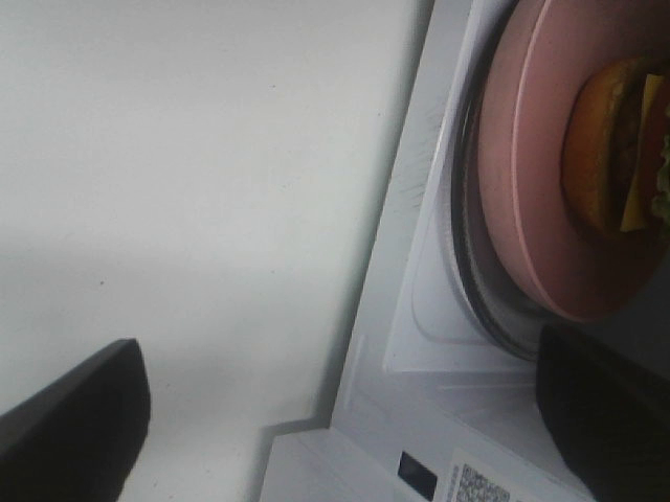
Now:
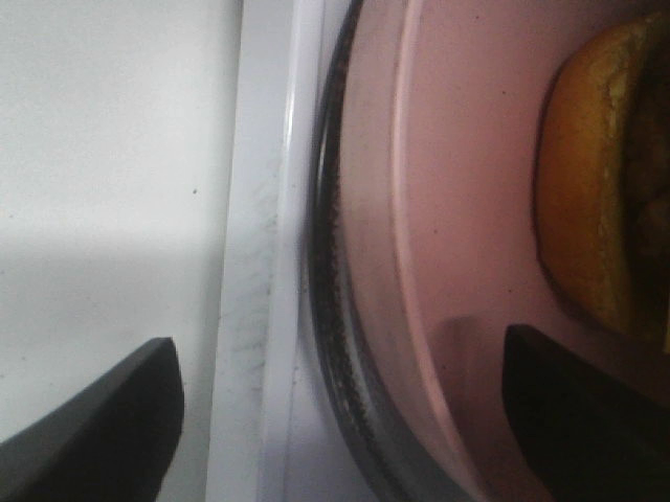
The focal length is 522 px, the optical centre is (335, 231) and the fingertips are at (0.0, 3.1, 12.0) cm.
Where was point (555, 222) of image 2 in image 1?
[573, 157]
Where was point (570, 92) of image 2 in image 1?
[591, 90]
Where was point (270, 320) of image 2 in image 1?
[430, 172]
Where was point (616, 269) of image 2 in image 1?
[601, 186]
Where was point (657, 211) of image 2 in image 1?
[628, 153]
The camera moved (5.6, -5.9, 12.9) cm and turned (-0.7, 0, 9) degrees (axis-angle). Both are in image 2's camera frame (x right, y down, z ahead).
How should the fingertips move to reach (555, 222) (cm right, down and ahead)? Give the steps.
In image 1: (573, 157)
Lens distortion: small
With the camera's turn undone = (573, 157) rotated by (0.7, 0, -9) degrees = (558, 114)
Disparity in y = 114 - 222 = -108 px
Pixels from centre = 114 - 231 = -117 px
Depth = (focal length * move down - pixels from centre * move ahead) / disparity = (522 * (-5.9) - (-117) * 12.9) / (-108) = (-3079.8 - (-1509.3)) / (-108) = -1570.5 / (-108) = 14.5 cm
Right of the camera = (x - centre x) * depth / focal length = (555 - 335) * 14.5 / 522 = 6.1 cm
Down from the camera = (y - centre y) * depth / focal length = (222 - 231) * 14.5 / 522 = -0.2 cm
Offset = (right, down, depth) - fingertips = (6.1, -0.2, 14.5) - (0.0, 3.1, 12.0) = (6.1, -3.3, 2.5) cm
Would the fingertips close on that exact spot? no
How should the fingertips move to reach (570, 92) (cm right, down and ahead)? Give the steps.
In image 1: (591, 90)
Lens distortion: small
With the camera's turn undone = (591, 90) rotated by (0.7, 0, -9) degrees = (566, 45)
Disparity in y = 45 - 92 = -47 px
Pixels from centre = 45 - 231 = -186 px
Depth = (focal length * move down - pixels from centre * move ahead) / disparity = (522 * (-5.9) - (-186) * 12.9) / (-47) = (-3079.8 - (-2399.4)) / (-47) = -680.4 / (-47) = 14.5 cm
Right of the camera = (x - centre x) * depth / focal length = (570 - 335) * 14.5 / 522 = 6.5 cm
Down from the camera = (y - centre y) * depth / focal length = (92 - 231) * 14.5 / 522 = -3.9 cm
Offset = (right, down, depth) - fingertips = (6.5, -3.9, 14.5) - (0.0, 3.1, 12.0) = (6.5, -7.0, 2.5) cm
Would the fingertips close on that exact spot? no
